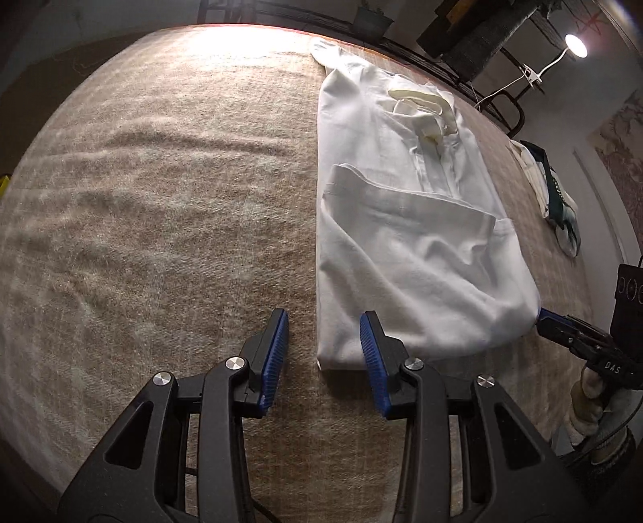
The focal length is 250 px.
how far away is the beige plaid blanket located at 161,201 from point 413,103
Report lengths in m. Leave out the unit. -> 0.258
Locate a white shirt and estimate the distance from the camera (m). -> 402,225, 0.163m
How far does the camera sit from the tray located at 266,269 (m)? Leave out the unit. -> Not found.
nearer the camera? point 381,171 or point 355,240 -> point 355,240
